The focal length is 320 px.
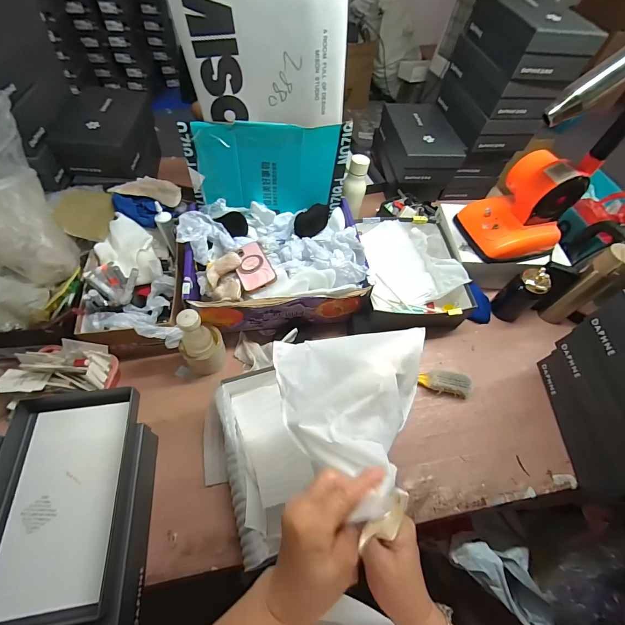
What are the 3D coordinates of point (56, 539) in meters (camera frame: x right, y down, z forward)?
(-0.364, 0.322, 0.448)

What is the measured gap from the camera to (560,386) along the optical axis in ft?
2.33

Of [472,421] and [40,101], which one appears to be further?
[40,101]

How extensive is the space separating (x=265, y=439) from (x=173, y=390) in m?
0.25

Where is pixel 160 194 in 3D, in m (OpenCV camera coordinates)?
(-0.380, -0.296, 0.789)

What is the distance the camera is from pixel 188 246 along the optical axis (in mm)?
695

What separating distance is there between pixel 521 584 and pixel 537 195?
843mm

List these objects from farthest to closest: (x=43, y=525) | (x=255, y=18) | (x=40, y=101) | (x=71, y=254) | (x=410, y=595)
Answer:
(x=40, y=101) > (x=71, y=254) > (x=255, y=18) > (x=43, y=525) > (x=410, y=595)

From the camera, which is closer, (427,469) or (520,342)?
(427,469)

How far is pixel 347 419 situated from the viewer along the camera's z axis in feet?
1.17

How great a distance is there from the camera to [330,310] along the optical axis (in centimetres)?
73.5

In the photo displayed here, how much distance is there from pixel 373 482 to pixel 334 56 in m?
0.67

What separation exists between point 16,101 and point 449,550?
140.9 cm

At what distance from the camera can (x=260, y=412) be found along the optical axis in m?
0.65

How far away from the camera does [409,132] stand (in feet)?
3.22

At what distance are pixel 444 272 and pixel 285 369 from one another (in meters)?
0.56

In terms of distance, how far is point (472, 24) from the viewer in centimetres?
88.2

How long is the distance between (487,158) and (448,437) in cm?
82.2

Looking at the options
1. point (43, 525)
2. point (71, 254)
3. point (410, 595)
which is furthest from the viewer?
point (71, 254)

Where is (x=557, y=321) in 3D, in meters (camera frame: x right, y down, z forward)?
(0.649, 0.023, 0.858)

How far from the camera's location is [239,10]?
0.50 meters

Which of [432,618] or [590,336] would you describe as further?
[590,336]

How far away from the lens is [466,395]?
0.73 metres
